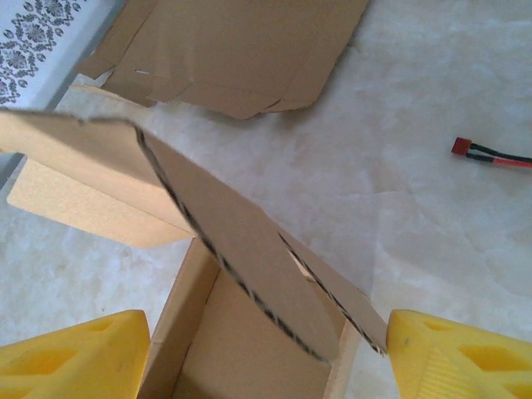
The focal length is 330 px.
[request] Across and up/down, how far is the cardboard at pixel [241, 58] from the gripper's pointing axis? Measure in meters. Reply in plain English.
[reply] Aligning the claw with the cardboard at pixel [241, 58] in the end effector's frame takes 0.031 meters to the left and 0.057 meters up.
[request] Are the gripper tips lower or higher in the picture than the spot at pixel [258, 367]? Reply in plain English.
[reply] The gripper tips are higher in the picture.
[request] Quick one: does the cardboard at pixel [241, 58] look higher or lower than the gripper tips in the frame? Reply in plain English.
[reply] The cardboard at pixel [241, 58] is higher in the frame.
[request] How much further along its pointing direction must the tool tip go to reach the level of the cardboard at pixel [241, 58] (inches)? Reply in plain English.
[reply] Along the tool axis, the cardboard at pixel [241, 58] sits beyond the tool tip by 15.4 inches.
